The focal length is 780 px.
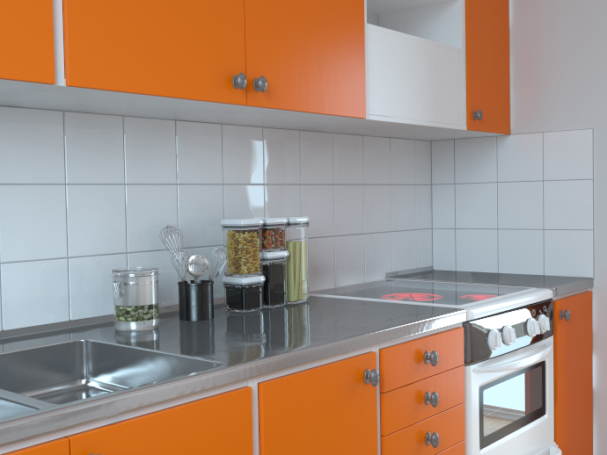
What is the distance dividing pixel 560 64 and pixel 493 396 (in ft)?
4.44

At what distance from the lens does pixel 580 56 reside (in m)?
2.93

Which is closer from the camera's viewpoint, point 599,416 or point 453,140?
point 599,416

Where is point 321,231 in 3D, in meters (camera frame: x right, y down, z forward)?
(0.06, 0.01, 2.76)

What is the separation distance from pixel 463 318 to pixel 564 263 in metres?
1.01

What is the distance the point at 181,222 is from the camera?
88.5 inches

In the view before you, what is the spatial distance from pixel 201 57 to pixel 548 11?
171 centimetres

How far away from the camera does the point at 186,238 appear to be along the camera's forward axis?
2.26 metres

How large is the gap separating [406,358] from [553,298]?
95cm

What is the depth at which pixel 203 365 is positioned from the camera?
5.03 ft

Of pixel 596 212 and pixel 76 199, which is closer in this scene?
pixel 76 199

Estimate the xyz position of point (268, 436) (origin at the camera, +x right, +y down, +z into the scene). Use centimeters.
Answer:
(-7, 41, 154)

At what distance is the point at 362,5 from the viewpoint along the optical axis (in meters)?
2.31

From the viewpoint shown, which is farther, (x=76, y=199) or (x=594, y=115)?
(x=594, y=115)

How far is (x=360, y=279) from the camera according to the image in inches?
116

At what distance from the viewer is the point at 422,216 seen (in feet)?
10.8

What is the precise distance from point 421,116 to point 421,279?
68cm

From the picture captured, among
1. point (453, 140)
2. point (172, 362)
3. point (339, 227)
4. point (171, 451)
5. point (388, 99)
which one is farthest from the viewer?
point (453, 140)

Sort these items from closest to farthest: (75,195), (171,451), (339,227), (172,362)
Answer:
1. (171,451)
2. (172,362)
3. (75,195)
4. (339,227)

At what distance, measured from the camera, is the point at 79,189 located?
1977 mm

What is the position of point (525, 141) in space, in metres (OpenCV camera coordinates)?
(0.86, -0.33, 3.07)

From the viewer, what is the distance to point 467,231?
128 inches

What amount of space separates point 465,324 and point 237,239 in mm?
674
